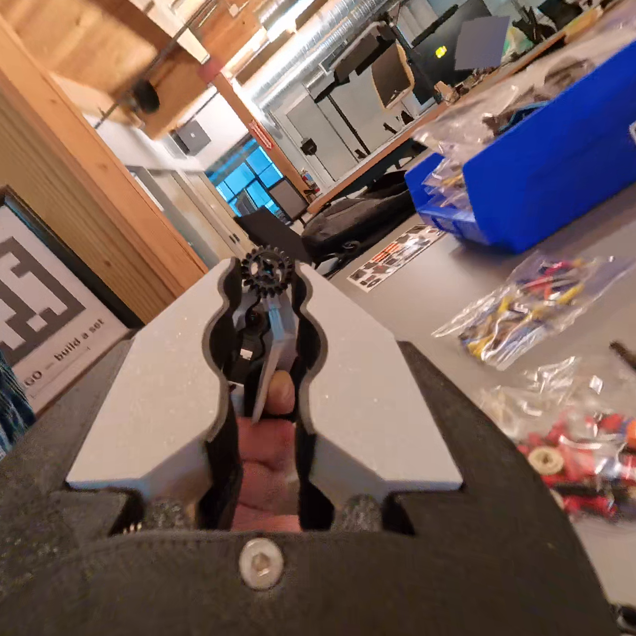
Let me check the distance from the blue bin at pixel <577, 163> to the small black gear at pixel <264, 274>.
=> Approx. 32.8 cm.
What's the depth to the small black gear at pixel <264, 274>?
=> Approx. 14.4 cm.
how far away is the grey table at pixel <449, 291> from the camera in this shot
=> Approx. 40.7 cm.
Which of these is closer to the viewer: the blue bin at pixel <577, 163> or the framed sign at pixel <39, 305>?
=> The blue bin.
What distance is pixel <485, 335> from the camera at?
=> Approx. 29.2 cm.
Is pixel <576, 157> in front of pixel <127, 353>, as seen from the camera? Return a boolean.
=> False
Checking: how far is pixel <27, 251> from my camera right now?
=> Approx. 51.8 cm.
